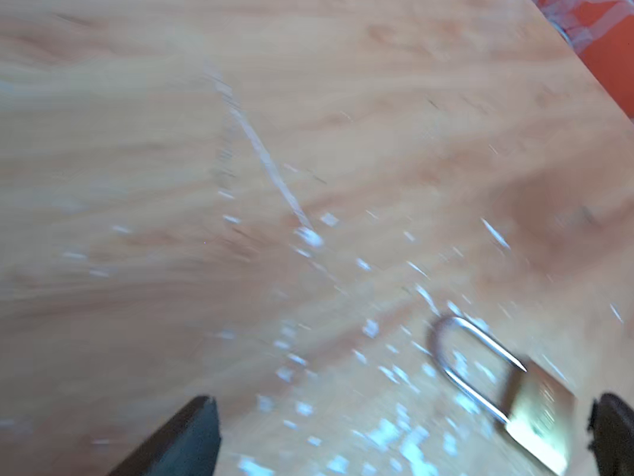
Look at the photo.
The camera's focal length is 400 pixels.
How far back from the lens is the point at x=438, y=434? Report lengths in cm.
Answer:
27.1
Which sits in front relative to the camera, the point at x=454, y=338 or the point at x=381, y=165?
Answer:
point at x=454, y=338
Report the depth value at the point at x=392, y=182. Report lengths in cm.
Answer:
35.5
